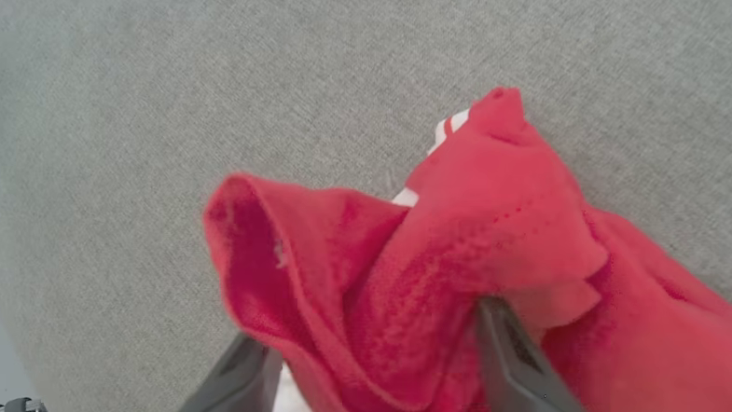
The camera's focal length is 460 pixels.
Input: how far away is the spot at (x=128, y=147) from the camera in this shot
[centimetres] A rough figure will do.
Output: 23
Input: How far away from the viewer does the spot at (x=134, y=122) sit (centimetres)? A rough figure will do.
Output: 24
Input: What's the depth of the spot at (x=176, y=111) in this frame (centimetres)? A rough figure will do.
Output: 23
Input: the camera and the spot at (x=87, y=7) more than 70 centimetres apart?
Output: No.
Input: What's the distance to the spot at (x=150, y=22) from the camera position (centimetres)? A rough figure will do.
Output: 25
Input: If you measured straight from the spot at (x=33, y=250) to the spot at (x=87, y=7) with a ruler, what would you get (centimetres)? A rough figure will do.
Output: 15
